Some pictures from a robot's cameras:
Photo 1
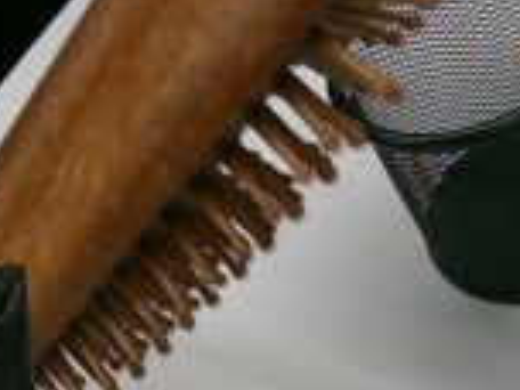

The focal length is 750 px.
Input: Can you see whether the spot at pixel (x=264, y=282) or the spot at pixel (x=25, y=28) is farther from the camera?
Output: spot at pixel (x=25, y=28)
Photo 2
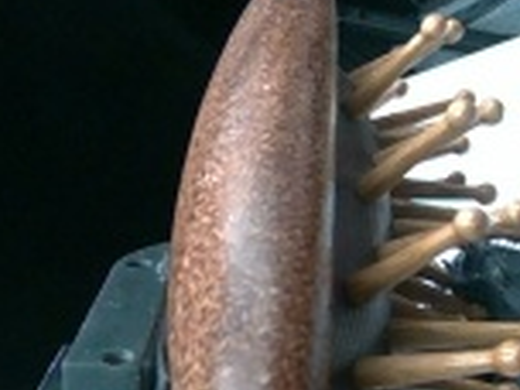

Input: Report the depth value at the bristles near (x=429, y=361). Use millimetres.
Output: 82
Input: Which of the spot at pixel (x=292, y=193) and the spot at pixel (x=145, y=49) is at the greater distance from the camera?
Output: spot at pixel (x=145, y=49)
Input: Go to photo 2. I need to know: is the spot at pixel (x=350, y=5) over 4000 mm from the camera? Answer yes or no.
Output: No.
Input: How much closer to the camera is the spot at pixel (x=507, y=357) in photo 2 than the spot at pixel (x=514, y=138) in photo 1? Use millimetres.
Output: 130
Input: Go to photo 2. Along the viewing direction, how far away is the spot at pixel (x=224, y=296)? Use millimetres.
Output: 68
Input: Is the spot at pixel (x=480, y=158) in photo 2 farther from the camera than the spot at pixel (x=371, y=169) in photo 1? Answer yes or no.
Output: Yes.
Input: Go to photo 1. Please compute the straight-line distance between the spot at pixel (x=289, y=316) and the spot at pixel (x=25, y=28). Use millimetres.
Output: 1289
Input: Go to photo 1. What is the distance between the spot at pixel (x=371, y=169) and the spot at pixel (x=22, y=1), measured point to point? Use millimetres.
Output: 1261
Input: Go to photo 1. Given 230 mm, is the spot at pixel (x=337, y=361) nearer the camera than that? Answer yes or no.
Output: No.
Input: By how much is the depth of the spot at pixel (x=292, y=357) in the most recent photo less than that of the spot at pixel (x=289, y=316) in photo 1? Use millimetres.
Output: 255
